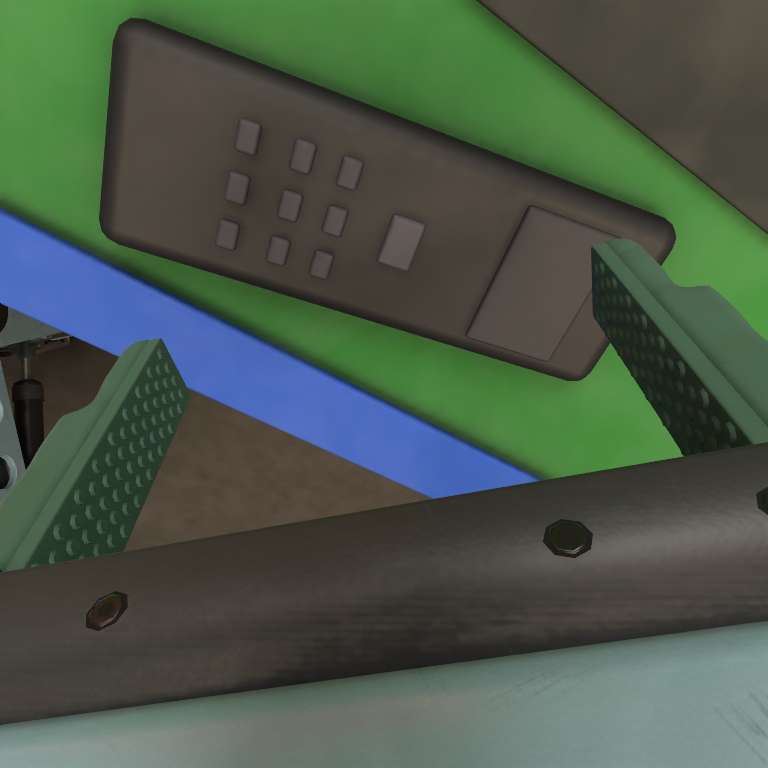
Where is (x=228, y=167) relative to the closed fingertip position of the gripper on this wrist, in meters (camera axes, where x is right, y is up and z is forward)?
(-0.046, 0.052, 0.029)

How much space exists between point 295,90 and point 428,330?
0.297ft

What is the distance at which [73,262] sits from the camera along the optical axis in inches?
8.11

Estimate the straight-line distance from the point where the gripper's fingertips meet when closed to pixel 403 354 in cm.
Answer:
8.8

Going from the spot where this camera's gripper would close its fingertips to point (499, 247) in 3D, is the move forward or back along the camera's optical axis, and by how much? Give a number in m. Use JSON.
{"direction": "forward", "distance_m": 0.045}

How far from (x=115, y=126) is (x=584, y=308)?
0.542 ft

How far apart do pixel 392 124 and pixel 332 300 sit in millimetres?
62

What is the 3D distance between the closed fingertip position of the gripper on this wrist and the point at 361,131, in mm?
66

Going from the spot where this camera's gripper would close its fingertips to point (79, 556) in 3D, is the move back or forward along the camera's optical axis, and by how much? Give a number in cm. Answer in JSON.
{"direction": "back", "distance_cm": 4.6}

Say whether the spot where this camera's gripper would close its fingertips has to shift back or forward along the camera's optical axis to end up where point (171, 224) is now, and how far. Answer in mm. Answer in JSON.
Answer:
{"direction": "forward", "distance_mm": 39}

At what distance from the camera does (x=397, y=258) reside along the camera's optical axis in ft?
0.641

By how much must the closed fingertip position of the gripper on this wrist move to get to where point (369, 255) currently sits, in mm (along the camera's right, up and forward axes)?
(-3, 29, 46)

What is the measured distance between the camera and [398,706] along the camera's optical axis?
1.89 inches

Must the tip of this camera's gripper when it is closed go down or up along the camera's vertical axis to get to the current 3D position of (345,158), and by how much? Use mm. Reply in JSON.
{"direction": "up", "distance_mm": 54}

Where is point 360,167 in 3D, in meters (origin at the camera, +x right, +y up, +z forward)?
(-0.007, 0.066, 0.178)

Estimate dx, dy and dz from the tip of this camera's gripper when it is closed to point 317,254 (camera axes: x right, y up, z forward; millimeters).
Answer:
(-20, 28, 42)

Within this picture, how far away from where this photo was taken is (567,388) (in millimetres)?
250

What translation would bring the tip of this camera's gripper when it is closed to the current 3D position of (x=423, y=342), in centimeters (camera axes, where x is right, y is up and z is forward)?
(1.8, 0.2, 8.4)

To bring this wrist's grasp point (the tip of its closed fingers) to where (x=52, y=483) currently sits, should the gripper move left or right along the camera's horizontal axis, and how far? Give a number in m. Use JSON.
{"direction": "left", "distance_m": 0.060}

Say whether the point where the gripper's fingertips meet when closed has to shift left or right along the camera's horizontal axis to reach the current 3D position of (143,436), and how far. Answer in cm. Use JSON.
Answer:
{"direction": "left", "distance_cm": 5.3}
